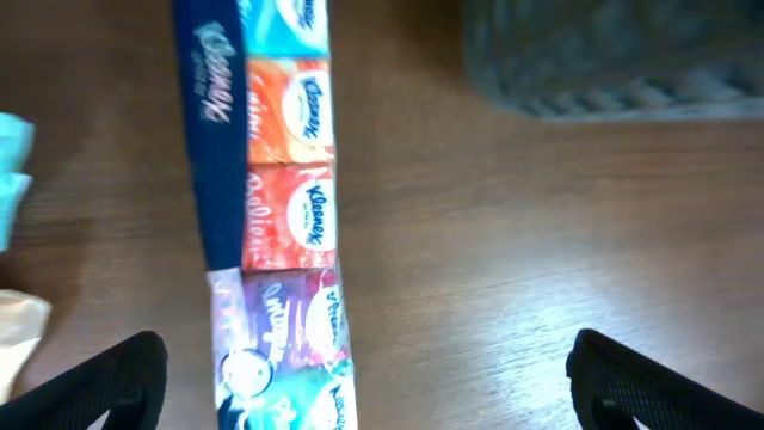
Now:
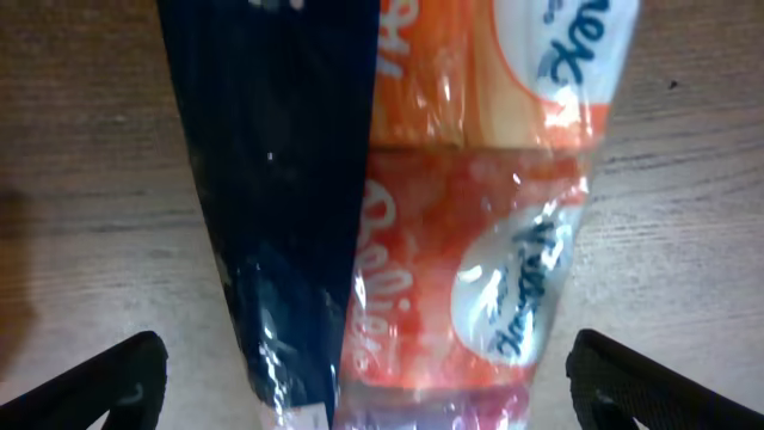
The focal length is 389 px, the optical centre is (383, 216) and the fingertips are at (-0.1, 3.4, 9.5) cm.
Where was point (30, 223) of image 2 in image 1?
[89, 234]
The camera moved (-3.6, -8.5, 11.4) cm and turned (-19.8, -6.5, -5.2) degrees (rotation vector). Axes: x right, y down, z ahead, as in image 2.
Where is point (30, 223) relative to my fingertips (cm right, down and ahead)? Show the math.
Same point in image 1: (89, 234)
Lens distortion: small
With the camera's turn undone = (89, 234) rotated by (19.8, 6.5, 5.2) degrees = (145, 75)
Shift in y = 75 - 223 = -148 px
Pixels from centre = 75 - 216 = -141 px
Depth = (focal length * move down - pixels from centre * move ahead) / shift = (389 * (-8.5) - (-141) * 11.4) / (-148) = (-3306.5 - (-1607.4)) / (-148) = -1699.1 / (-148) = 11.5 cm
Right of the camera ~ -10.6 cm
Down from the camera ~ 0.2 cm
Offset = (right, down, depth) - fingertips = (-10.6, 0.2, 11.5) - (-0.1, 3.4, 9.5) = (-10.5, -3.2, 2.0) cm
Between the fingers? no
